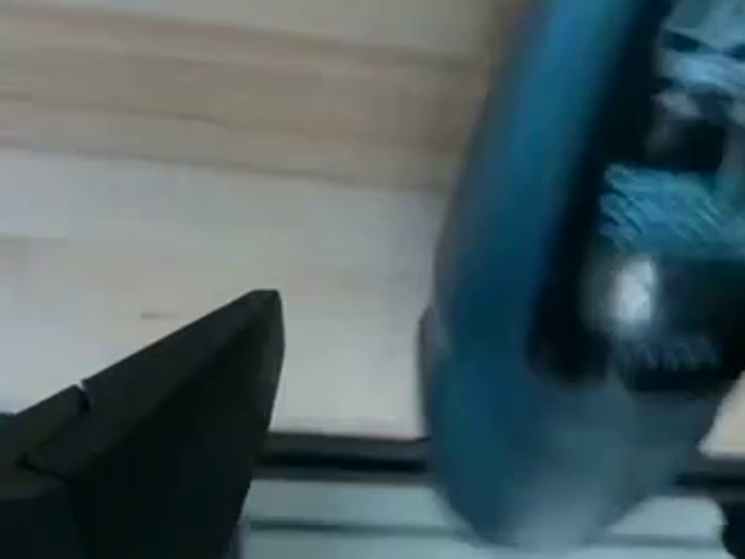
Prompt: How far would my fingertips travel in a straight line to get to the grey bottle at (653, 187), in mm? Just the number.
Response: 38

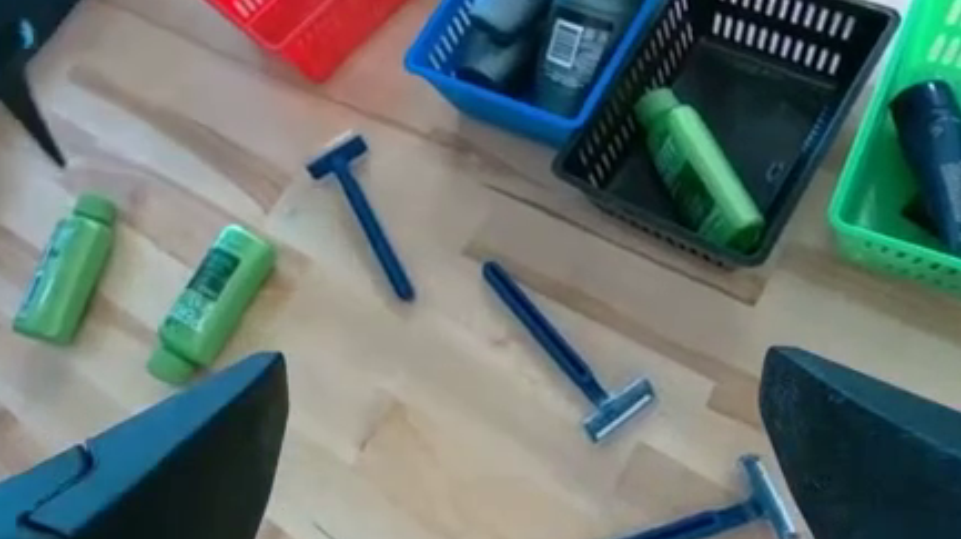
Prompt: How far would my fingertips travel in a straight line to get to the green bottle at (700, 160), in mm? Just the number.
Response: 280

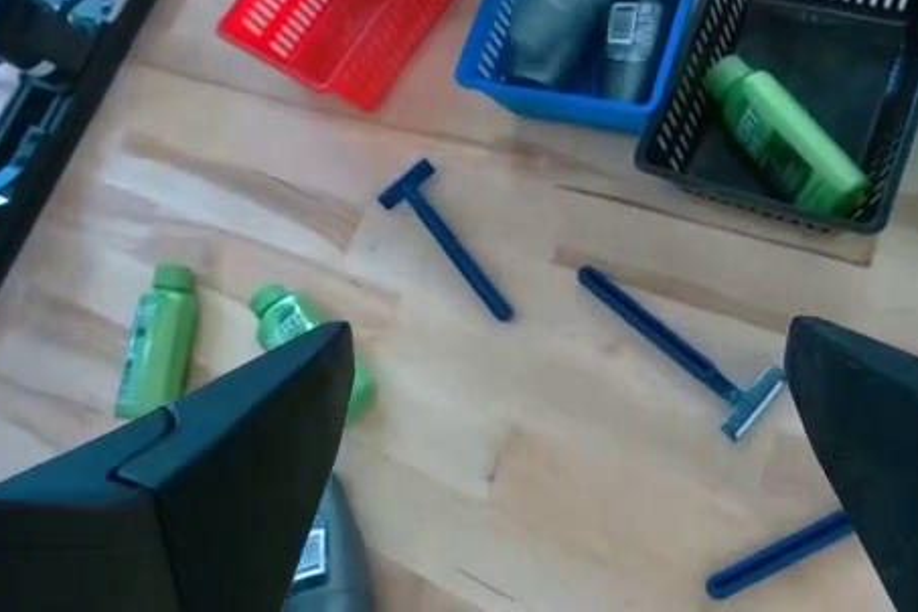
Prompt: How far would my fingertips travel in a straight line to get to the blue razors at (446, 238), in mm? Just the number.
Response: 279

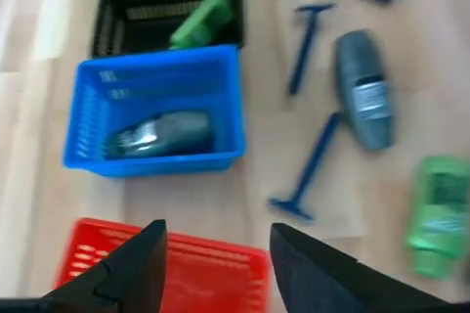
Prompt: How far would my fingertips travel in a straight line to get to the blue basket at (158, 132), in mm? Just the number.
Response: 191

